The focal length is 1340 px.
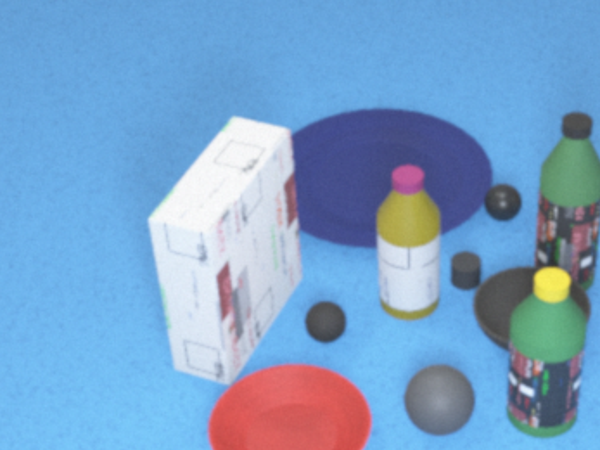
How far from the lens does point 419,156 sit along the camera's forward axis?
1.581 metres

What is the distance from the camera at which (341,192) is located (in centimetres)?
153.7

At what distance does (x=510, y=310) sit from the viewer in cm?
136.8

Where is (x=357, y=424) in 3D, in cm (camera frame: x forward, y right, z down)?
(124.9, 5.3, 18.7)

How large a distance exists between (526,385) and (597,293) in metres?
0.224

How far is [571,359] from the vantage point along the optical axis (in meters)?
1.179

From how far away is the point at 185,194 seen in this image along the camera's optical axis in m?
1.240

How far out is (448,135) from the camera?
5.234 feet

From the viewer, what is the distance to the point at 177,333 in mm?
1304

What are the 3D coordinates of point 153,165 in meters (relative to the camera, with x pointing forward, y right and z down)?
(1.606, -0.174, -0.071)

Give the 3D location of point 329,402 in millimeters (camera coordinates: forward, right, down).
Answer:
(1283, 28, 170)

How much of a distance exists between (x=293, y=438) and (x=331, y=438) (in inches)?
1.41

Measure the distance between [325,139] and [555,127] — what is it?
28.1 cm

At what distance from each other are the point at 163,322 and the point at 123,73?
481 millimetres

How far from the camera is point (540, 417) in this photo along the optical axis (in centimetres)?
122.4

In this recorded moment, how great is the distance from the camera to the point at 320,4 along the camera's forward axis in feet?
6.139
